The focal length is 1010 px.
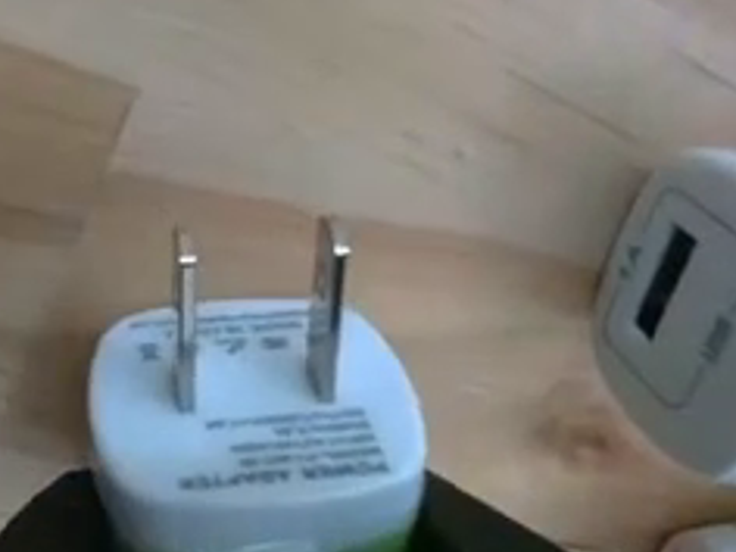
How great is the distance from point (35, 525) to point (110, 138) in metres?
0.036

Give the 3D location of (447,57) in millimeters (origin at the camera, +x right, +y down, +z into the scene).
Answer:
(7, -20, 98)

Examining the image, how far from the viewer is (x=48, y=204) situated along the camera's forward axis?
0.302ft

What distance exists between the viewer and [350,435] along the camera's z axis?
87 millimetres

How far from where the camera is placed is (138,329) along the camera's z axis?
0.309 feet

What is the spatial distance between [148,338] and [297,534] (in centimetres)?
2.4

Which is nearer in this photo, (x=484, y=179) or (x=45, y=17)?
(x=45, y=17)

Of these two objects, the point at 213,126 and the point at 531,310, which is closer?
the point at 213,126

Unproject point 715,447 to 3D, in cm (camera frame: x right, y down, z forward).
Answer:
(3.2, 1.6, 10.2)

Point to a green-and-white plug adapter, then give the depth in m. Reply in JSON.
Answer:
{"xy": [251, 544], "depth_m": 0.082}

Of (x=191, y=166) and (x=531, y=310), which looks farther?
(x=531, y=310)

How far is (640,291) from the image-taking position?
113mm

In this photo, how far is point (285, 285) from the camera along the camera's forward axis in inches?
4.14

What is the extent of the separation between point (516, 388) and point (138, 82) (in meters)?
0.059

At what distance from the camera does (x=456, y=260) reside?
0.110 m

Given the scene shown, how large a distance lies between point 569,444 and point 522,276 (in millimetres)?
28

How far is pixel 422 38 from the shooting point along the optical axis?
3.77 inches

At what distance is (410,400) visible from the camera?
91 mm
